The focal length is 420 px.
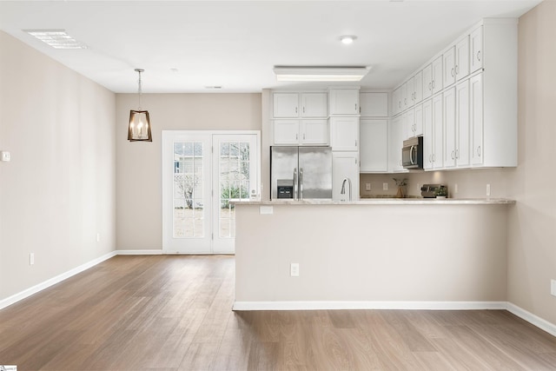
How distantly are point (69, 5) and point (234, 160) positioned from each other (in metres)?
3.89

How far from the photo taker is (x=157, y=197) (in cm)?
716

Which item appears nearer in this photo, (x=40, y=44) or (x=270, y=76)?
(x=40, y=44)

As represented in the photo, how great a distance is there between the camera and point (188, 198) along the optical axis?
720cm

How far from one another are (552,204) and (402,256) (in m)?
1.31

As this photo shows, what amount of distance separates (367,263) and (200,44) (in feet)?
9.47

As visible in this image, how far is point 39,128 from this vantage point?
190 inches

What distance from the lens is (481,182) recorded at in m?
4.54

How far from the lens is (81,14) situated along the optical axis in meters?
3.77

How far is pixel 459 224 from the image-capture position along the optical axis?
13.3ft

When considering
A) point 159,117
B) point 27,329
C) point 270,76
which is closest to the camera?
point 27,329

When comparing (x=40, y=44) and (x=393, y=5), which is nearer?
(x=393, y=5)

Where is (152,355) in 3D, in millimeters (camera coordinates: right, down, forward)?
(-870, 1180, 2943)

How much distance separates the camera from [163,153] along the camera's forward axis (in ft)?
23.4

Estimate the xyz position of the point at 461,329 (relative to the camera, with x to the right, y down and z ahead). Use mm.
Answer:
(1494, 1173, 3455)

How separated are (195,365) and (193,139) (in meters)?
4.88

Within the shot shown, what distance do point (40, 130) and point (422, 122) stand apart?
4.60 meters

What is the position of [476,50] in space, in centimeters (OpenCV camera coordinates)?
(189, -129, 405)

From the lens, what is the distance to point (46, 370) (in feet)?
8.89

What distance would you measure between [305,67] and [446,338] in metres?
3.65

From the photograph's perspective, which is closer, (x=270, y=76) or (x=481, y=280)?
(x=481, y=280)

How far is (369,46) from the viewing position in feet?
15.5

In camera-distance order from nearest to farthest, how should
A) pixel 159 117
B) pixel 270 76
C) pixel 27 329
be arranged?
1. pixel 27 329
2. pixel 270 76
3. pixel 159 117
